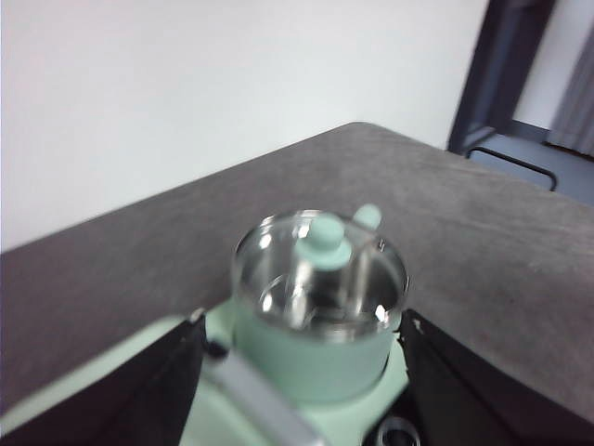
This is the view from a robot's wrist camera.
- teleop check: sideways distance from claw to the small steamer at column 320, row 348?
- 1.1 centimeters right
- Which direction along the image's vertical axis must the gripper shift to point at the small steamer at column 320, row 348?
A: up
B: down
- B: down
